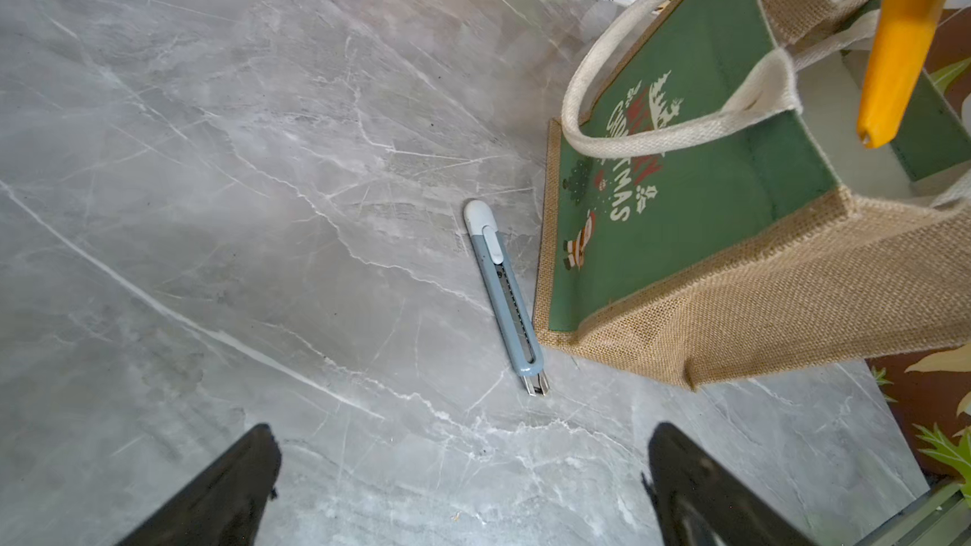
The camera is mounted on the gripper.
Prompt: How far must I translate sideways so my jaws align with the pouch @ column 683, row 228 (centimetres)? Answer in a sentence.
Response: With respect to the gripper tips, the lateral displacement of the pouch @ column 683, row 228 is 13.1 cm to the right.

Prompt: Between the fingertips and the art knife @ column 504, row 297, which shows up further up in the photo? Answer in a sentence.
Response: In the photo, the art knife @ column 504, row 297 appears further up.

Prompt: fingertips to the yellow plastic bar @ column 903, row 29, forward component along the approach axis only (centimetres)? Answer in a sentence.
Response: The gripper's remaining advance to be level with the yellow plastic bar @ column 903, row 29 is 10.4 cm.

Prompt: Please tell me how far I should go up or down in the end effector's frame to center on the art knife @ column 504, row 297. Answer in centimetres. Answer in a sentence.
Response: For the arm to point straight at the art knife @ column 504, row 297, its up/down shift in the gripper's own frame is 10.1 cm down.

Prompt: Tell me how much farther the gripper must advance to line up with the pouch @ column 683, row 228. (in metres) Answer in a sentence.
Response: The forward offset of the pouch @ column 683, row 228 from the gripper's fingertips along the gripper's axis is 0.137 m.

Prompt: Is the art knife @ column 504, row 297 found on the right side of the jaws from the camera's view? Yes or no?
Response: yes

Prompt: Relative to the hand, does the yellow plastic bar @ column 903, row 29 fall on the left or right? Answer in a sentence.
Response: With the gripper as reference, the yellow plastic bar @ column 903, row 29 sits to the right.

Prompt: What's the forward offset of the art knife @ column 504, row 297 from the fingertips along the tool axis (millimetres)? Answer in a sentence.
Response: In the pointing direction, the distance still to close between the jaws and the art knife @ column 504, row 297 is 200 mm.

